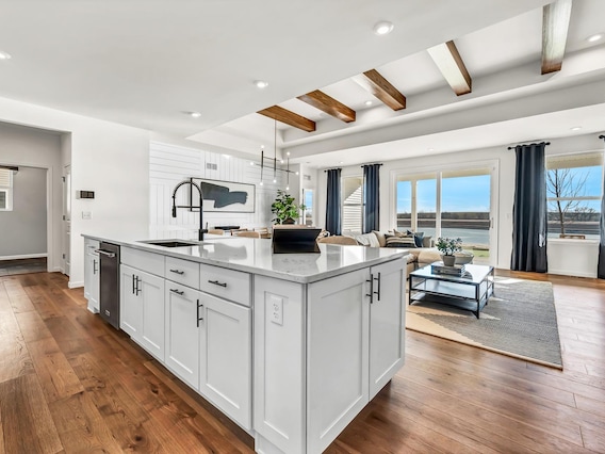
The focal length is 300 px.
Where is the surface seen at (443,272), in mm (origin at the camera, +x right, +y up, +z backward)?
(1807, -584, -3933)

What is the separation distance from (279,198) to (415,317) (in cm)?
582

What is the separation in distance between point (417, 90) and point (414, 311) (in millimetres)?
3495

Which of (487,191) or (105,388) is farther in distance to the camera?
(487,191)

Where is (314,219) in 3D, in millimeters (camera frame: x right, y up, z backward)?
(354, 252, -9365)

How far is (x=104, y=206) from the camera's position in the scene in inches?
184

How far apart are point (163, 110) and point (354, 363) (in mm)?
4211

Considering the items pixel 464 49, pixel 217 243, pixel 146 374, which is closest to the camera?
pixel 146 374

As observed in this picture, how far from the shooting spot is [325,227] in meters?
9.21

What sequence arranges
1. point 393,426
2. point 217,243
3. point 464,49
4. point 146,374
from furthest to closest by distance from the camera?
1. point 464,49
2. point 217,243
3. point 146,374
4. point 393,426

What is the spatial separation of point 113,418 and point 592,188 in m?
7.90

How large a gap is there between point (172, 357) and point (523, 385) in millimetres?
2338

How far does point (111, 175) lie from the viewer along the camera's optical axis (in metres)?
4.77

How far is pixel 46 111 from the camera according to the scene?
4.08 meters

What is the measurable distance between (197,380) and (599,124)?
681 cm

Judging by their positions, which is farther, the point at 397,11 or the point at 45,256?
the point at 45,256

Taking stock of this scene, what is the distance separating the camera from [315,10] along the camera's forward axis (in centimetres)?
220

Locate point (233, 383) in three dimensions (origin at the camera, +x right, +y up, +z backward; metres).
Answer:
(-0.35, -0.78, -1.46)

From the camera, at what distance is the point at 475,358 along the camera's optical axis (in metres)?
2.43

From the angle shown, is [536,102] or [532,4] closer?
[532,4]

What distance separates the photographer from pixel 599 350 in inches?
104

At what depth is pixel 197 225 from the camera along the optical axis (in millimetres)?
6381

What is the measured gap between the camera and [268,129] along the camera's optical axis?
22.3 ft
